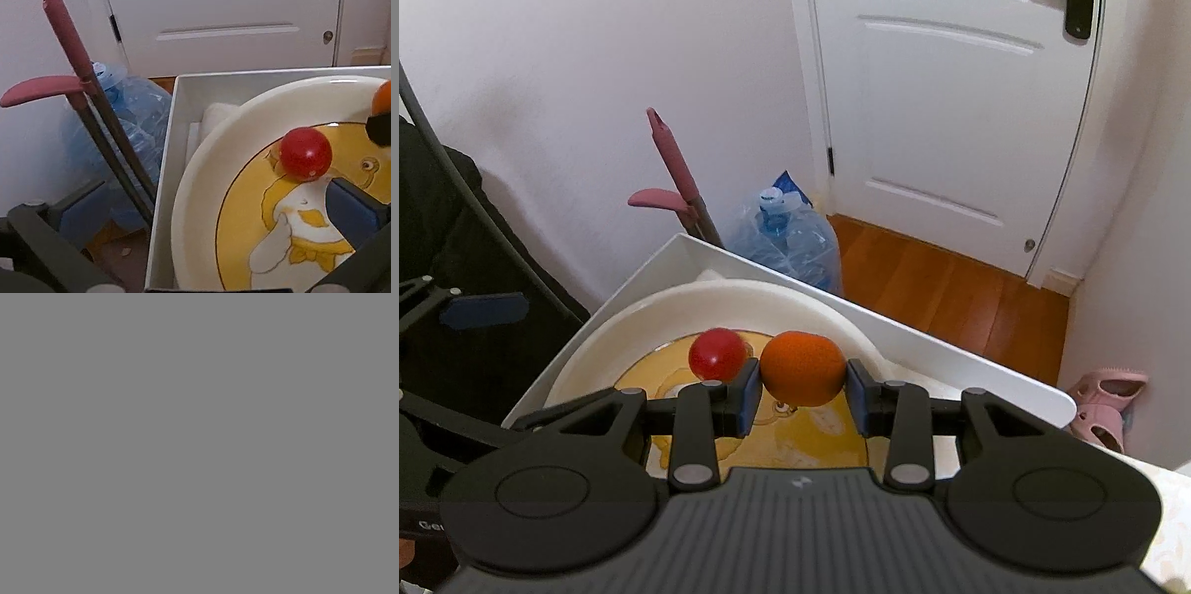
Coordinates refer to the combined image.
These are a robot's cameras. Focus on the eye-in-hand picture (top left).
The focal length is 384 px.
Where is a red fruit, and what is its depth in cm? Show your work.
Pixel: (305, 154)
Endpoints: (277, 155), (333, 155)
Size in the image = 333 − 277 = 56 px
Physical size ≈ 3.2 cm
Distance from the camera = focal length × physical size / size in the image = 384 × 3.2 / 56 = 21.9 cm
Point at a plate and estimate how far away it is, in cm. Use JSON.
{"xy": [203, 173], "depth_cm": 19.6}
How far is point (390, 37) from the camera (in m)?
1.18
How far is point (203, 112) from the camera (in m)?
0.25
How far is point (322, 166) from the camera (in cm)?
20.9
